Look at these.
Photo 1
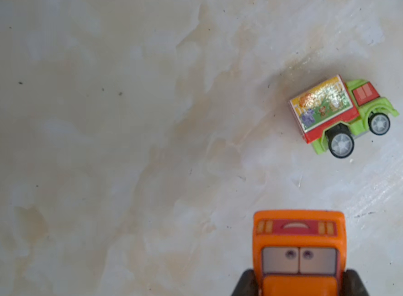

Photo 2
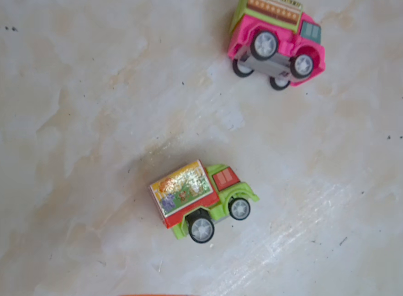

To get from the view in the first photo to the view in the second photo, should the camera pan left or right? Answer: Right
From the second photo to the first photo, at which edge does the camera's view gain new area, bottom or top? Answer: Bottom
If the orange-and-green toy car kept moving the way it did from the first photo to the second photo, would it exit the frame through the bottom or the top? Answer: The bottom
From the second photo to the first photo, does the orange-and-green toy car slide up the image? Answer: Yes
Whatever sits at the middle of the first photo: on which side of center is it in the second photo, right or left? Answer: Left
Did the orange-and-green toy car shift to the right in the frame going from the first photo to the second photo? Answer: No
